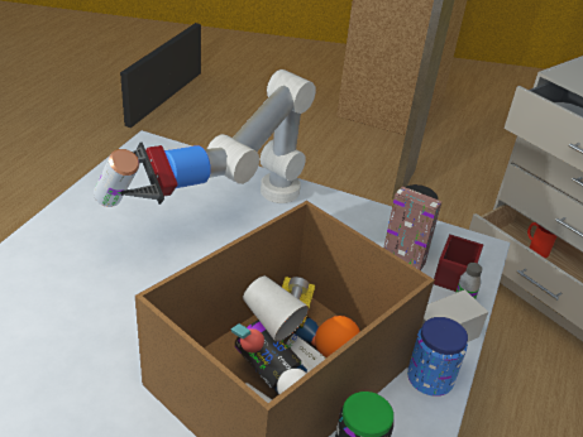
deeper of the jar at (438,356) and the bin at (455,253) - The bin.
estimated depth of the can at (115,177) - 121 centimeters.
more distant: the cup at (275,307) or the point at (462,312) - The point at (462,312).
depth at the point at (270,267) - 133 centimeters.
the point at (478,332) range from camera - 136 centimeters.
